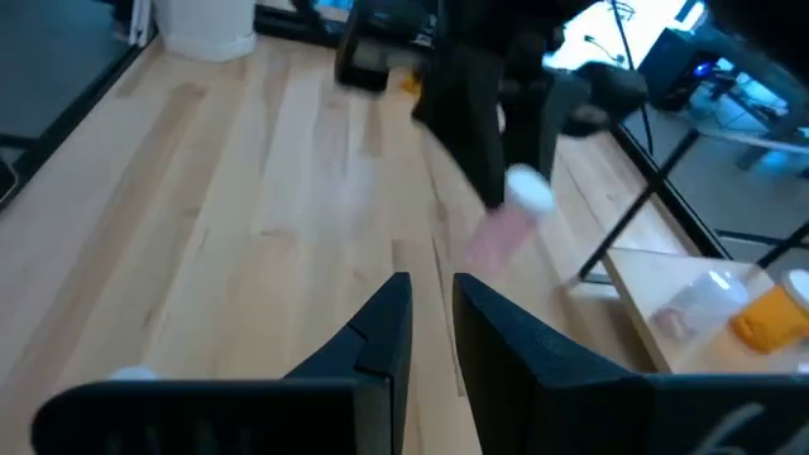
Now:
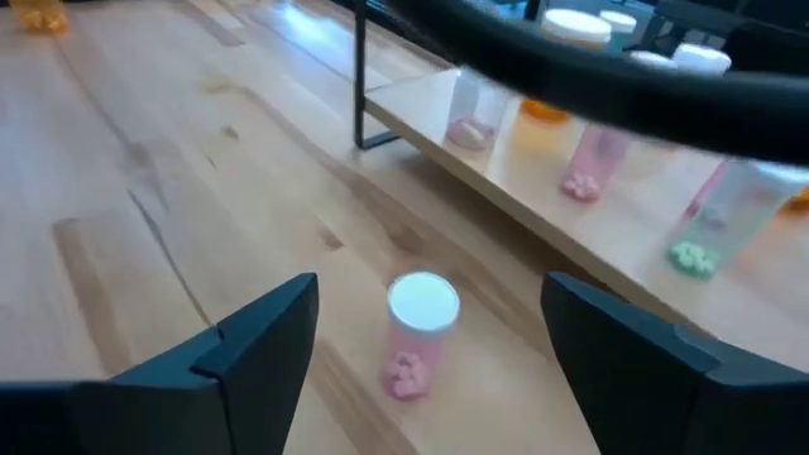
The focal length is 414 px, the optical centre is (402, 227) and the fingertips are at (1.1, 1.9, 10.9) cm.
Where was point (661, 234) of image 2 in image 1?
out of view
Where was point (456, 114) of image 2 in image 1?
[672, 304]
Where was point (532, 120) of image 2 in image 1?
[735, 340]
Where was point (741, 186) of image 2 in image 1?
out of view
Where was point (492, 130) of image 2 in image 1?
[693, 333]
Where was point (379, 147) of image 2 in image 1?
[594, 284]
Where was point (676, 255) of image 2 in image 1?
out of view
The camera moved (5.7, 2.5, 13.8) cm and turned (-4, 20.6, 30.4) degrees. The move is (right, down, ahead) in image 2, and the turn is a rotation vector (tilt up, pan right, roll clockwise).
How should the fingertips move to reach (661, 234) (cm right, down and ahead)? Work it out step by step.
Match in image 1: out of view, so can't triangulate
Depth ≈ 22.3 cm
Right of the camera ≈ 14.1 cm
Down from the camera ≈ 0.4 cm
Offset = (right, down, depth) - fingertips = (14.1, 0.4, 22.3) - (1.1, 1.9, 10.9) = (13.0, -1.5, 11.4) cm
If I closed now, would that point be between the fingertips? no
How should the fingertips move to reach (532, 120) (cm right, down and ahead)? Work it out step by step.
Match in image 1: (735, 340)
Lens distortion: small
Without the rotation = (735, 340) rotated by (4, -20.6, -30.4) degrees = (544, 178)
Disparity in y = 178 - 120 = 58 px
Pixels from centre = 178 - 227 = -49 px
Depth = (focal length * move down - pixels from centre * move ahead) / disparity = (414 * 2.5 - (-49) * 13.8) / 58 = (1035 - (-676.2)) / 58 = 1711.2 / 58 = 29.5 cm
Right of the camera = (x - centre x) * depth / focal length = (532 - 402) * 29.5 / 414 = 9.3 cm
Down from the camera = (y - centre y) * depth / focal length = (120 - 227) * 29.5 / 414 = -7.6 cm
Offset = (right, down, depth) - fingertips = (9.3, -7.6, 29.5) - (1.1, 1.9, 10.9) = (8.2, -9.5, 18.6) cm
If I closed now, would that point be between the fingertips? no
